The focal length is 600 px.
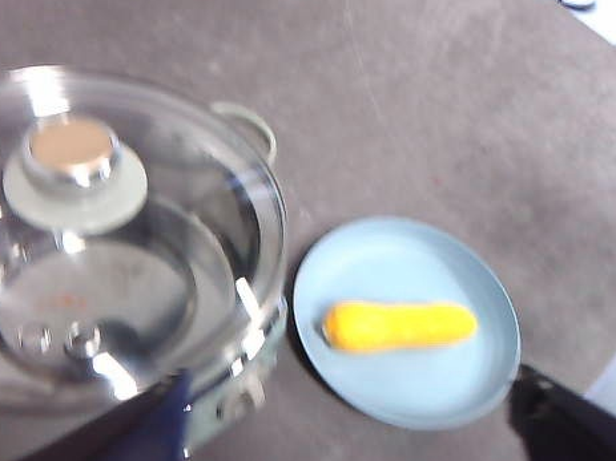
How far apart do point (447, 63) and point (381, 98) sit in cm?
12.9

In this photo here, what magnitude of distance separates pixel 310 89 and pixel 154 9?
194mm

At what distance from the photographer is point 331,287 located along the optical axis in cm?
52.7

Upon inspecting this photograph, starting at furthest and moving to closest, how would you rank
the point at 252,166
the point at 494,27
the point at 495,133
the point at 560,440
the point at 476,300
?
the point at 494,27
the point at 495,133
the point at 476,300
the point at 252,166
the point at 560,440

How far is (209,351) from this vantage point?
33.8 centimetres

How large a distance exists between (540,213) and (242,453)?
16.08 inches

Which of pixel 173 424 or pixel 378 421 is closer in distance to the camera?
pixel 173 424

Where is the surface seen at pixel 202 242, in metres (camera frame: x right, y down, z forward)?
(-0.080, 0.009, 0.468)

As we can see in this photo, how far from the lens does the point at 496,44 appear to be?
0.815 meters

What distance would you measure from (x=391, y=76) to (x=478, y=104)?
11.1cm

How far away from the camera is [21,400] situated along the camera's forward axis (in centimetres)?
29.5

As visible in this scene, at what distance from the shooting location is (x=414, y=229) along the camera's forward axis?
56.8cm

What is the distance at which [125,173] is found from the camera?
0.334 m

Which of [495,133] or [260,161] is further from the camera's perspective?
[495,133]

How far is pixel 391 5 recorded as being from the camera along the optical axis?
813mm

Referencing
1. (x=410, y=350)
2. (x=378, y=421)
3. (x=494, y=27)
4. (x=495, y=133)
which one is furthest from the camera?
(x=494, y=27)

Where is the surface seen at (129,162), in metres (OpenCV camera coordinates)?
(-0.096, -0.036, 0.339)

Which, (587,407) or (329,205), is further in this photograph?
(329,205)

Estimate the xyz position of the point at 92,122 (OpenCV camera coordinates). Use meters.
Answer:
(-0.116, -0.058, 0.341)

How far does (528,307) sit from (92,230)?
40.9 cm

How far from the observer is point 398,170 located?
637 millimetres

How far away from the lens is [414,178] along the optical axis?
63.4 centimetres

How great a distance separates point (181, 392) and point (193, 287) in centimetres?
33.0
